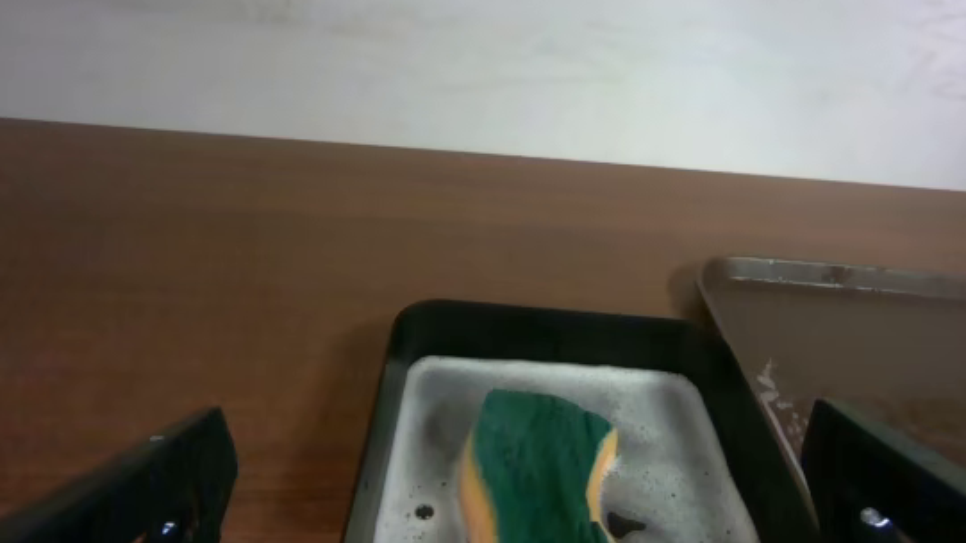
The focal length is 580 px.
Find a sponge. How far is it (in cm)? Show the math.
Pixel: (540, 452)
Opposite edges: (461, 469), (606, 469)
Size in pixels = 606 − 461 = 145 px
Real size ≈ 6.5 cm
Depth = focal length × real size / size in pixels = 580 × 6.5 / 145 = 26.0 cm
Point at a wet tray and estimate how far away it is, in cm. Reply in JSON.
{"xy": [697, 481], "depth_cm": 29.1}
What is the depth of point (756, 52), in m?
0.601
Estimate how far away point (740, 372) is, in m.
0.331
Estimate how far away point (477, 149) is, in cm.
62.4
